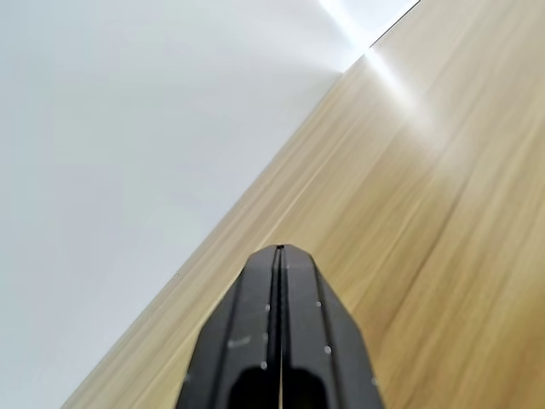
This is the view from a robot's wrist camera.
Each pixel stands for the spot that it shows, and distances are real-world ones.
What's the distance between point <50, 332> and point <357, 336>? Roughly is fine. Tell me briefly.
Roughly 76 cm.
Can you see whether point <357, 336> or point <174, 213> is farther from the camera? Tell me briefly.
It's point <174, 213>.
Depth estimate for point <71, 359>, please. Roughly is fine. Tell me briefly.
Depth: 58 cm.
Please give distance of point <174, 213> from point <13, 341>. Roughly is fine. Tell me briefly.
That's roughly 43 cm.
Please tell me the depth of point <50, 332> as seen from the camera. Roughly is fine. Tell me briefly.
Somewhere near 57 cm.
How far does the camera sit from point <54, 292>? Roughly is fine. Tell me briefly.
I'd estimate 56 cm.
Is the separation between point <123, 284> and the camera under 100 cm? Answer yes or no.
yes
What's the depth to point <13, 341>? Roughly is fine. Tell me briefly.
Roughly 54 cm from the viewpoint.
